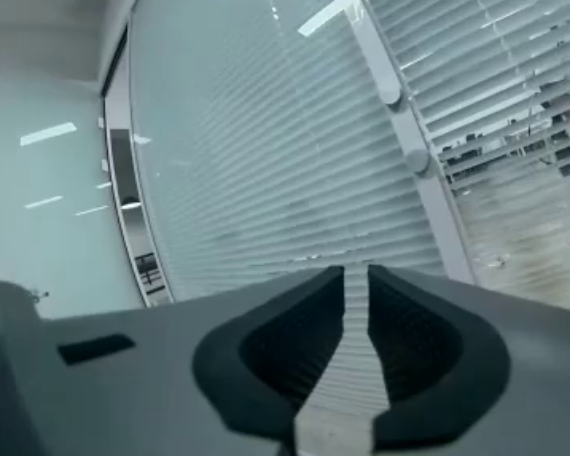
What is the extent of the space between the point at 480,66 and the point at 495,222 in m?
0.219

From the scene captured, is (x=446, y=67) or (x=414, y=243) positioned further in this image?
(x=414, y=243)

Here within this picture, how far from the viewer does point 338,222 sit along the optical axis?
43.3cm

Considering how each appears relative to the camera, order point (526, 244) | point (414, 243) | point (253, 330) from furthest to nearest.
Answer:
point (414, 243) > point (526, 244) > point (253, 330)

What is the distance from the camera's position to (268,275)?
24.10 inches

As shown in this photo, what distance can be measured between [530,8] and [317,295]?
41.9 cm

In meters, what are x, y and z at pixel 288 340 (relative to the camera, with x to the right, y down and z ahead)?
(0.000, 0.039, 0.085)

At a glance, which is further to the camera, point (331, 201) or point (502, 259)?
point (331, 201)

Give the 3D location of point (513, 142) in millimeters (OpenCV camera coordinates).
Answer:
(283, -89, 201)

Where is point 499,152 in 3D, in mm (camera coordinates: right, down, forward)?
(270, -80, 218)

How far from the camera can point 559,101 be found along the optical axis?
0.461ft

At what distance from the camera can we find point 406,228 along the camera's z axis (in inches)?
13.65

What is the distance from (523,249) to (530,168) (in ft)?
0.364

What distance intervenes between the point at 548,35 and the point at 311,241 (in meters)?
0.524

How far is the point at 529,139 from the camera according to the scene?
185 millimetres

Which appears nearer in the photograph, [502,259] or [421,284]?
[421,284]

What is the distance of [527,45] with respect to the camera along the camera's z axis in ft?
0.466

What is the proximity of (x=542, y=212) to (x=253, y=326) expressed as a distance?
35.1 centimetres

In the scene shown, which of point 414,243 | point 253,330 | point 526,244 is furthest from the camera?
point 414,243

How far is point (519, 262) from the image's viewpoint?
0.774ft

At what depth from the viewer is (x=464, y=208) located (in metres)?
0.270

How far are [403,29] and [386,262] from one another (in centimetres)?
38.1

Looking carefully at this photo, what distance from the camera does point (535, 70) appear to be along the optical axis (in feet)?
0.488
